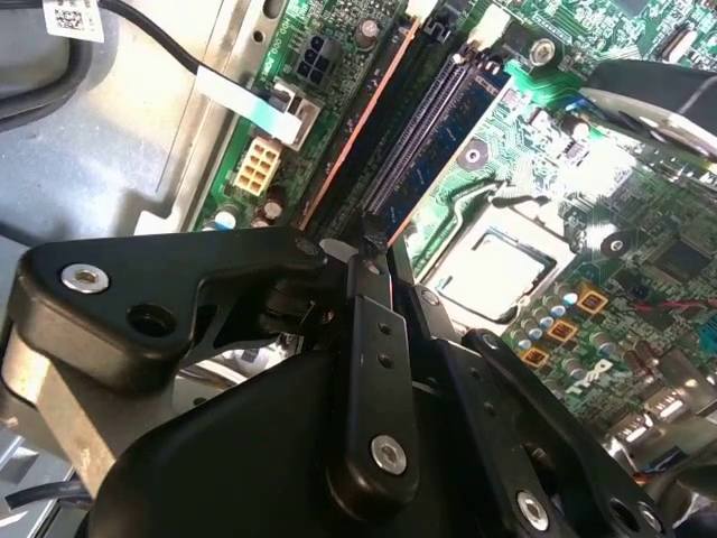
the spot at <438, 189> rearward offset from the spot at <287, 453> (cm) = 10.6
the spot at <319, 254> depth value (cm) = 11.5
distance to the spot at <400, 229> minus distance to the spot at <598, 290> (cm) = -3.7
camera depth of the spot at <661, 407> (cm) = 22.7
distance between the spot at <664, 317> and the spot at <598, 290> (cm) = 4.2
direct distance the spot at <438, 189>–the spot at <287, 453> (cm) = 12.7
